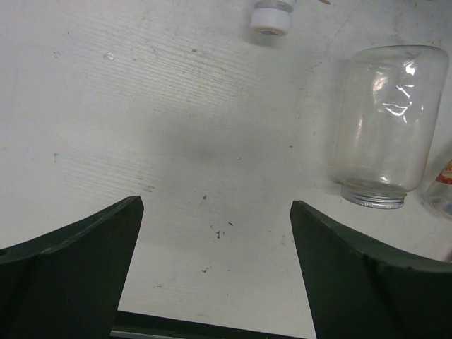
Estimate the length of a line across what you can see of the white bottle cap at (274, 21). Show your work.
Physical size: about 3.1 cm
Edge pixels: (251, 20), (289, 23)
Size in pixels = sqrt((289 - 251)^2 + (23 - 20)^2) = 38 px
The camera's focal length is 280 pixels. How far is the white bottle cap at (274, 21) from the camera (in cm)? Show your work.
Distance = focal length * physical size / size in pixels = 280 * 3.1 / 38 = 22.8 cm
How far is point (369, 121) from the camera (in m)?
0.239
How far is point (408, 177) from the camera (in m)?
0.231
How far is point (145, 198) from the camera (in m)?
0.262
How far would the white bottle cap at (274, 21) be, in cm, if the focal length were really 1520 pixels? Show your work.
Distance = focal length * physical size / size in pixels = 1520 * 3.1 / 38 = 124.0 cm
